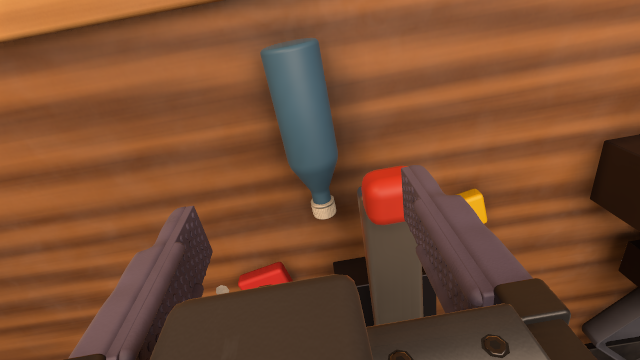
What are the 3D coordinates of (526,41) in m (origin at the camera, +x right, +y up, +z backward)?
(0.202, 0.135, -0.325)

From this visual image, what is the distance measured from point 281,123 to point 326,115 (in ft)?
0.138

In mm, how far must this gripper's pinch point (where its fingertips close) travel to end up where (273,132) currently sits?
209

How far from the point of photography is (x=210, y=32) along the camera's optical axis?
30.4 cm

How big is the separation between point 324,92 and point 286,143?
59 millimetres

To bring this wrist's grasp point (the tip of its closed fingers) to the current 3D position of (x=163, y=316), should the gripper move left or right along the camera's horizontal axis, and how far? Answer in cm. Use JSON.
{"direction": "left", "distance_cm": 4.4}

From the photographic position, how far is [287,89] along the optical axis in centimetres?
28.2

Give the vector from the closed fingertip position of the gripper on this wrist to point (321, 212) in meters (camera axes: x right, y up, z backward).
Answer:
(0.010, -0.020, -0.199)

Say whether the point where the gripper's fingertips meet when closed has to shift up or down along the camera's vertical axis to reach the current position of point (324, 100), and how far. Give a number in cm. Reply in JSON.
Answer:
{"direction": "up", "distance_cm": 8.6}

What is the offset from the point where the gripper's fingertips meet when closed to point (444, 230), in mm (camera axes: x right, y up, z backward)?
(48, -2, 50)

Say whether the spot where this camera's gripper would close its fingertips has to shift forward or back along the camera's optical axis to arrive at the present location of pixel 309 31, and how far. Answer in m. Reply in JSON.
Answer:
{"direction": "forward", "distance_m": 0.152}

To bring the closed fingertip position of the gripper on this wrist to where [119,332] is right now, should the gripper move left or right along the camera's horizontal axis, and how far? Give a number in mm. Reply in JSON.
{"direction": "left", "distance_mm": 48}

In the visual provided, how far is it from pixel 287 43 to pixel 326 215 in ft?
0.576

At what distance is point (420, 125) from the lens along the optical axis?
1.175 feet

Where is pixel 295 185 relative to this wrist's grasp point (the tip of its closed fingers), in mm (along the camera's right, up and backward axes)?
(-20, 8, -226)

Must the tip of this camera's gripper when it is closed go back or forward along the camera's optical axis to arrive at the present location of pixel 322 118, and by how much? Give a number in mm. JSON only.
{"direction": "forward", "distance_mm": 144}

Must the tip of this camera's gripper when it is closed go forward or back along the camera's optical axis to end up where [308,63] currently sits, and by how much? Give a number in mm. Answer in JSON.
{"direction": "forward", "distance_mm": 119}

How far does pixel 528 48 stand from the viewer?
32.8 centimetres

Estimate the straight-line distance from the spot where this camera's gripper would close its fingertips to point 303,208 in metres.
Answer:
0.242

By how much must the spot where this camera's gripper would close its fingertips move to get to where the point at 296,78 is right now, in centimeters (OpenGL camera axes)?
(-1.1, 9.9, -12.0)
